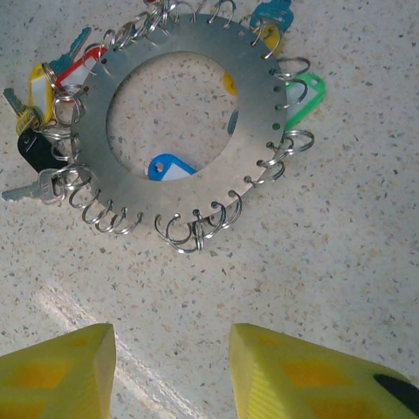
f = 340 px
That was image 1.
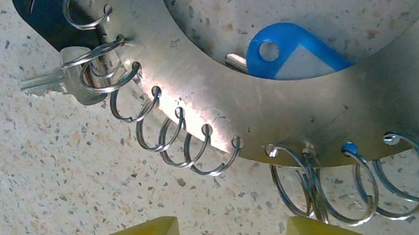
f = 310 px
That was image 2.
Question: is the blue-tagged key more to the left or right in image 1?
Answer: left

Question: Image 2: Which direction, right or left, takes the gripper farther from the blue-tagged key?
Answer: left

